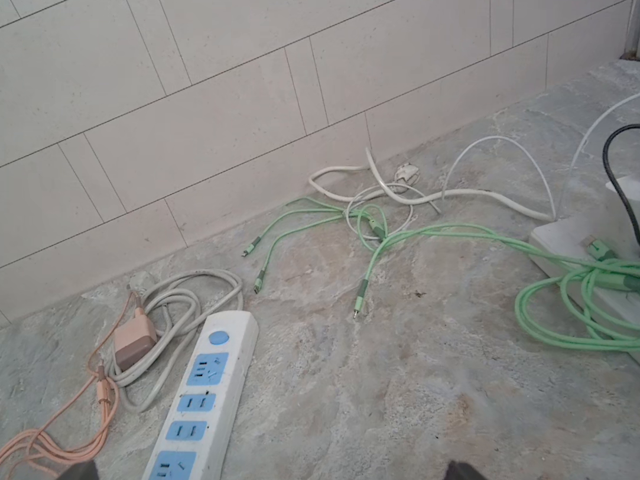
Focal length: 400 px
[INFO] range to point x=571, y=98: 62.2 centimetres
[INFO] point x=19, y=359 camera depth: 46.3 centimetres
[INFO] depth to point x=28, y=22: 43.2 centimetres
